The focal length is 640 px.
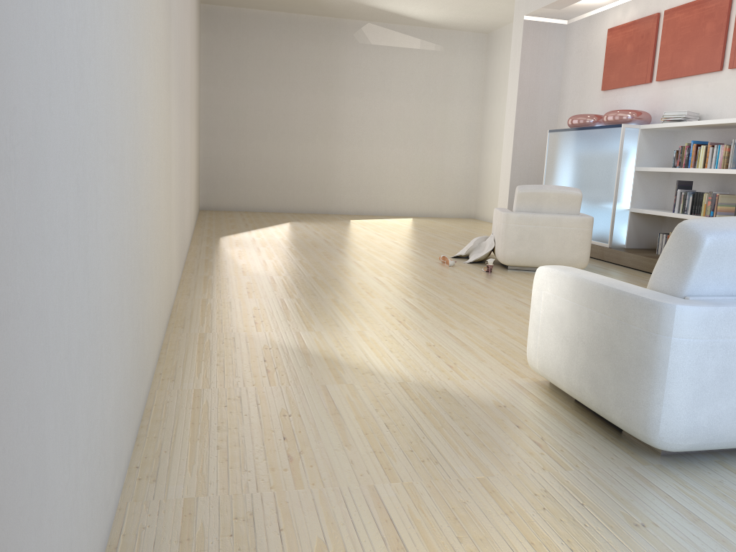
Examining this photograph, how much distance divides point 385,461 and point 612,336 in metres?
0.95

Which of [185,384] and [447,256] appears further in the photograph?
[447,256]

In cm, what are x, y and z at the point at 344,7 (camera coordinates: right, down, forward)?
(-40, -457, 1084)

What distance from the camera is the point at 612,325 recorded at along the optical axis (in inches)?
92.0

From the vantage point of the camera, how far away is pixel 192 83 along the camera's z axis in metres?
7.55

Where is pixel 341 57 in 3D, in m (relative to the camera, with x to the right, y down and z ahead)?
(-0.50, -4.03, 11.79)

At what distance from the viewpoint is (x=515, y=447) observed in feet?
7.46

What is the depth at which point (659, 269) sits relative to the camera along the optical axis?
7.58 ft

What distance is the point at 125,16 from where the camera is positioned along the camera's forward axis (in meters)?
1.84

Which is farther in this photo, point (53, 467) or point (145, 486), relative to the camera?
point (145, 486)

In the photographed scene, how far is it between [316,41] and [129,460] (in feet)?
35.4

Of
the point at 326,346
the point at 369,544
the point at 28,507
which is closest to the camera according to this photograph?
the point at 28,507

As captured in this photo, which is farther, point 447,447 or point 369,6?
point 369,6

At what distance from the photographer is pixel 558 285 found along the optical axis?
2.70m

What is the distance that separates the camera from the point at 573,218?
20.2 ft

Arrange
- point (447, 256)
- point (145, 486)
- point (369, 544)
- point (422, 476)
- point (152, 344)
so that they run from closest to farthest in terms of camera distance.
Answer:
1. point (369, 544)
2. point (145, 486)
3. point (422, 476)
4. point (152, 344)
5. point (447, 256)

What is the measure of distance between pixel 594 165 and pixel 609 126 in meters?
0.50

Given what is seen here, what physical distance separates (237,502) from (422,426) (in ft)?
2.74

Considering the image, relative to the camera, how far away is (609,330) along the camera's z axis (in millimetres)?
2356

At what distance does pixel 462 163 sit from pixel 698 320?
10.9 m

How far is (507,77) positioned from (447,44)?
4.91 ft

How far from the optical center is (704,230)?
7.00 ft

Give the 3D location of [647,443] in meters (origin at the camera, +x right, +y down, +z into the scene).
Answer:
(0.98, 0.59, 2.24)
